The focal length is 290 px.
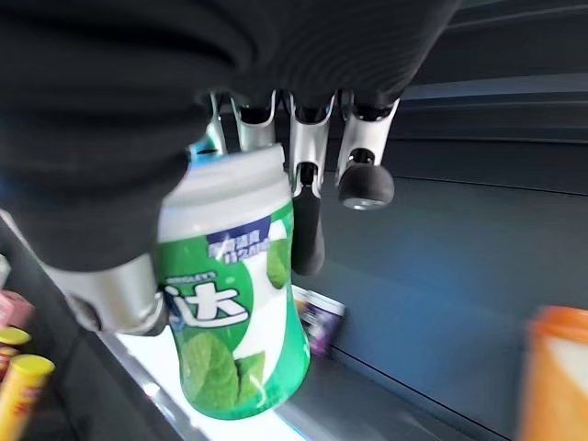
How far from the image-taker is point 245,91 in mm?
69

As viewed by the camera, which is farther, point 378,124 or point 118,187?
point 378,124

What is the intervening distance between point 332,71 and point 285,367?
9.7 centimetres

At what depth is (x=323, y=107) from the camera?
113mm

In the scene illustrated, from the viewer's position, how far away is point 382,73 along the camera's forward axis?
0.219 feet

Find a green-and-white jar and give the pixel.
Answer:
(234, 303)

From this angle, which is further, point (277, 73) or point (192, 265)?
point (192, 265)

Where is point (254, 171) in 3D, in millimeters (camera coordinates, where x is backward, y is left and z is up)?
(-86, 7, 20)

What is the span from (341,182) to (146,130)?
80 millimetres

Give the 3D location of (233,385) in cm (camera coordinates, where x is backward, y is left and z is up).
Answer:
(-10.3, 1.6, -5.2)

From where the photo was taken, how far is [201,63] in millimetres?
51

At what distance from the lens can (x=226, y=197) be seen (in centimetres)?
8.3

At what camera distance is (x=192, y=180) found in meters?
0.079

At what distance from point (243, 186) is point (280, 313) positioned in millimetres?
49

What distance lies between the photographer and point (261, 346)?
0.336 ft

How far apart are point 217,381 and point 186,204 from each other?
64 millimetres

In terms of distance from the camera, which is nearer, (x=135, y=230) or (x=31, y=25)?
(x=31, y=25)

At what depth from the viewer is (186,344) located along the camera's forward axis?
3.96 inches
